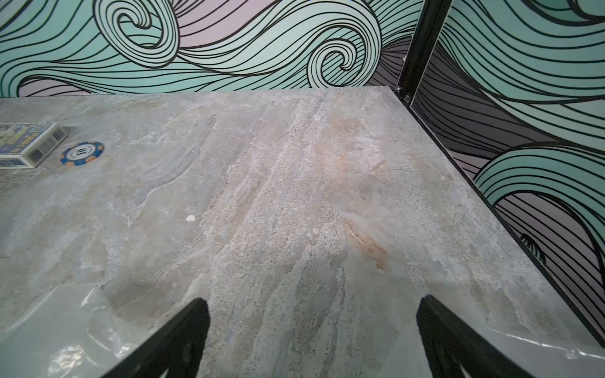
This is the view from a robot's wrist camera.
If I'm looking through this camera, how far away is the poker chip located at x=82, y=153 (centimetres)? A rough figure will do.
25 cm
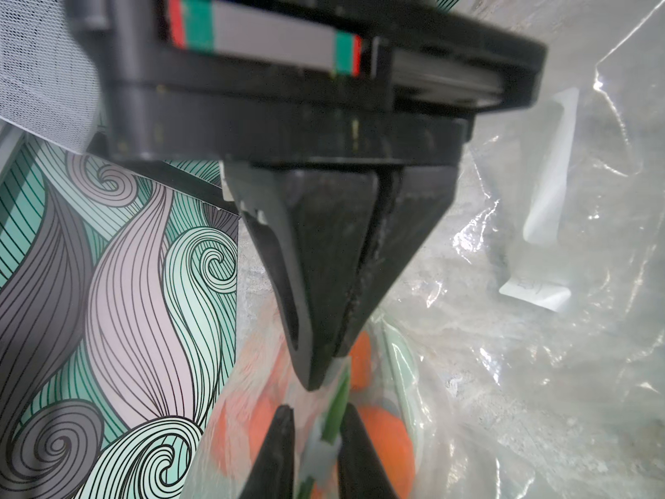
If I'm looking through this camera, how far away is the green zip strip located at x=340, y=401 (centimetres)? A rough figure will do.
9 cm
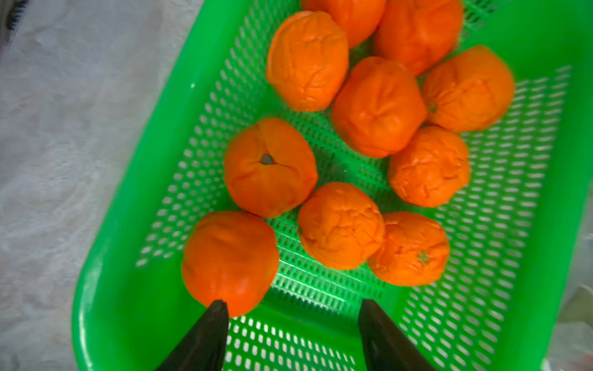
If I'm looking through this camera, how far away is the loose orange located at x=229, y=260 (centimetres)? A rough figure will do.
13 cm
